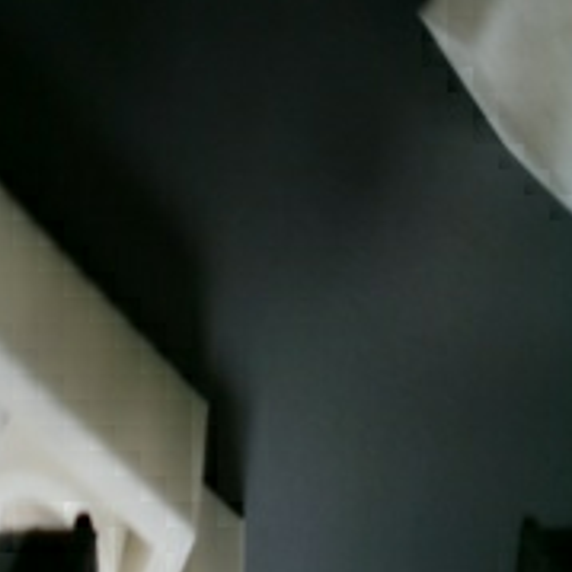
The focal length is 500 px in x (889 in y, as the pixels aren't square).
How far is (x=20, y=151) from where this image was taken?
117 mm

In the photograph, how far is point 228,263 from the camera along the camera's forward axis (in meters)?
0.126

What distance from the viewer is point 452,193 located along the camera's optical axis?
0.417 ft

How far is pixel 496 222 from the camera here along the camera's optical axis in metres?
0.130

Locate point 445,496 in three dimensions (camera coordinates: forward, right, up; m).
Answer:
(0.147, 0.046, -0.034)

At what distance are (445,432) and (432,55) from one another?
5.9 cm

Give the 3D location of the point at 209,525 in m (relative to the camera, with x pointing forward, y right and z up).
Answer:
(0.135, -0.021, -0.036)

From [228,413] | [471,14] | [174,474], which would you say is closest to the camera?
[471,14]

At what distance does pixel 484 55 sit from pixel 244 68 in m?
0.052

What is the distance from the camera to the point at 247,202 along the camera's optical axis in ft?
0.403

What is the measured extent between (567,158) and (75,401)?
3.97 inches

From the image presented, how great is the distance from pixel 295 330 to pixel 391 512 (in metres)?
0.044

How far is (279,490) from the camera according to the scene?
14.3cm

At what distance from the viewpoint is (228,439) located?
0.451 ft

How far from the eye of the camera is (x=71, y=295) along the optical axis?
0.392 ft

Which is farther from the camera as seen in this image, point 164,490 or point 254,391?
point 254,391

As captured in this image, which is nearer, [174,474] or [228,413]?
[174,474]

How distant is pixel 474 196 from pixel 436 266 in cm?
1.3

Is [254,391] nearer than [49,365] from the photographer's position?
No

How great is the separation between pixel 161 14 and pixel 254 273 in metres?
0.041

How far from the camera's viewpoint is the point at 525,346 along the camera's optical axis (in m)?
0.138

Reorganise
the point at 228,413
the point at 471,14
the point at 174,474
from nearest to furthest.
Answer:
the point at 471,14, the point at 174,474, the point at 228,413

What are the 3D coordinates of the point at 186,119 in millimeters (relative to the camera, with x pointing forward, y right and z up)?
(118, -23, 22)
